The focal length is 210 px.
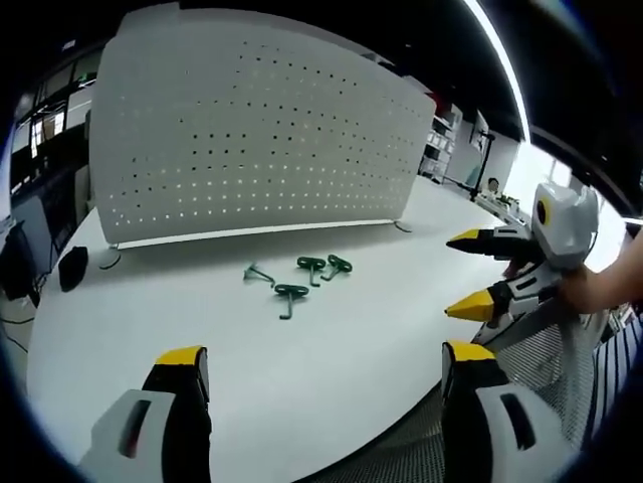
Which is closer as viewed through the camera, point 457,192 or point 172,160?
point 172,160

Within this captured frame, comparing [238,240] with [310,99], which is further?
[238,240]

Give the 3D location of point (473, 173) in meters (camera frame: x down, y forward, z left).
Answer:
(-0.721, 1.594, -1.457)

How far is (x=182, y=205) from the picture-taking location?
28.9 centimetres

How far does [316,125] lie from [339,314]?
0.306m

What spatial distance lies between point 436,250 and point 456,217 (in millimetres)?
518

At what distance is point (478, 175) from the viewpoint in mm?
1565

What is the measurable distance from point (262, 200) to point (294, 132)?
0.133 metres

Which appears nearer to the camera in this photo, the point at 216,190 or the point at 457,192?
the point at 216,190

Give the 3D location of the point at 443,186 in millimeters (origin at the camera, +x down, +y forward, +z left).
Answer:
(-571, 1698, -1118)

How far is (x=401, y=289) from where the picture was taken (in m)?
0.338

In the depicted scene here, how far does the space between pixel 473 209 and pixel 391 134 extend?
124.5 centimetres

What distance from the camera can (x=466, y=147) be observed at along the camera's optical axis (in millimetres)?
3730

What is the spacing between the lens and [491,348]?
0.732ft

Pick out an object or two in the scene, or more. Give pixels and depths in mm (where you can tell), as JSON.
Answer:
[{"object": "perforated mounting plate", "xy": [251, 131], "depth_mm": 282}, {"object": "mesh chair", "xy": [543, 372]}]

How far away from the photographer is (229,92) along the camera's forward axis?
0.226 meters

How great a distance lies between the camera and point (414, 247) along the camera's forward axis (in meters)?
0.487

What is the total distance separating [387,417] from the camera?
0.516ft
